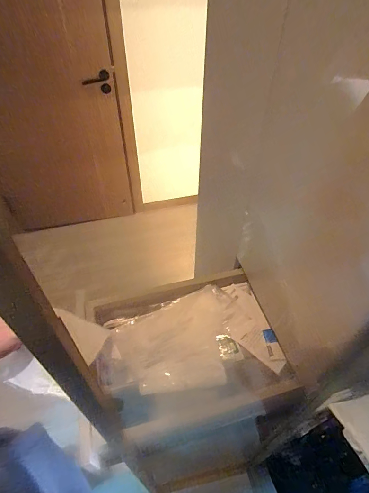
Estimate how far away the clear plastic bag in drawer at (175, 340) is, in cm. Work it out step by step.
Edge pixels: (111, 330), (221, 329)
Physical size ≈ 25.2 cm
Size in pixels = √((221 − 111)² + (330 − 329)²) = 110 px
Focal length ≈ 300 px
Distance = focal length × physical size ÷ size in pixels = 300 × 25.2 ÷ 110 = 68.7 cm
